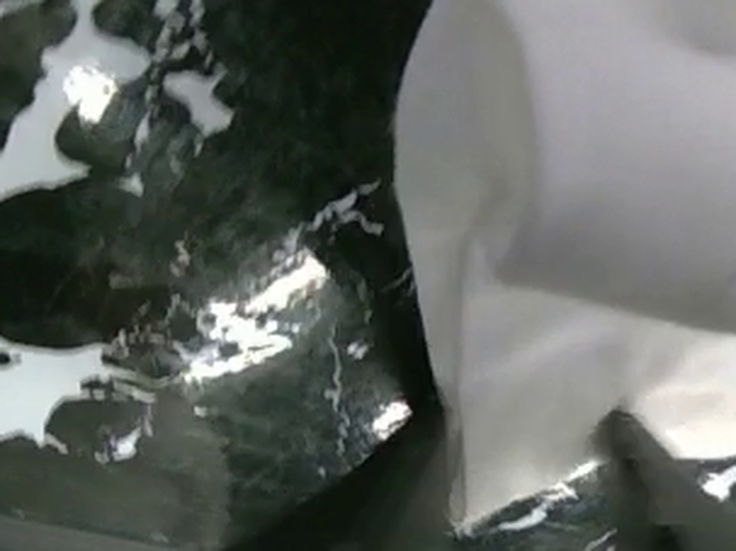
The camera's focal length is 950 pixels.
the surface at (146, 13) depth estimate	9.0 centimeters
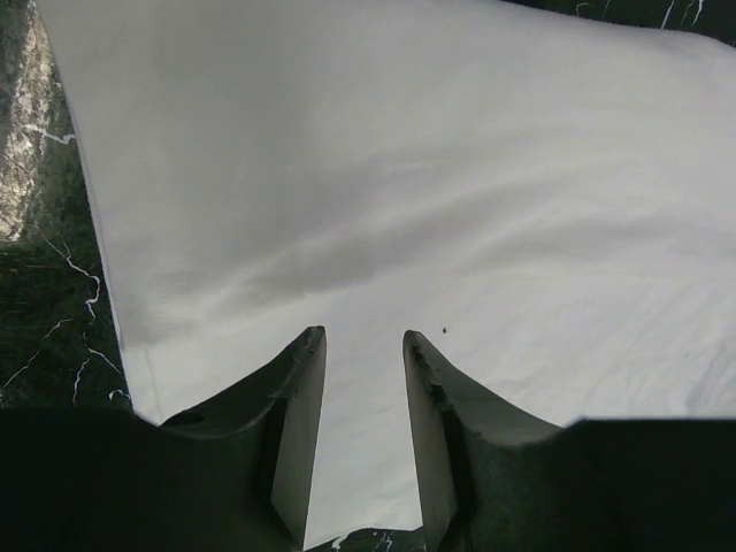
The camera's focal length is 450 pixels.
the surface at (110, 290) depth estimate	15.9 centimeters
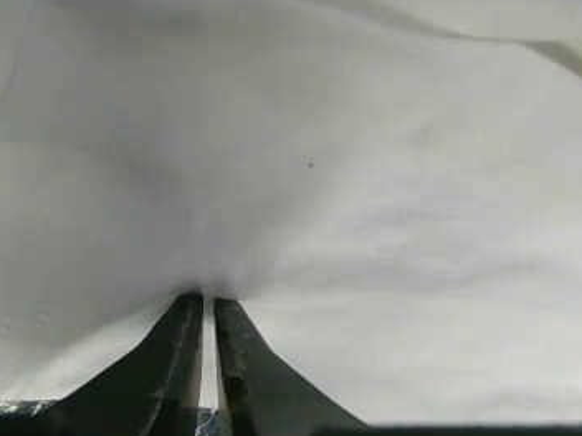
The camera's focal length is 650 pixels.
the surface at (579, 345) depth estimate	20.6 centimeters
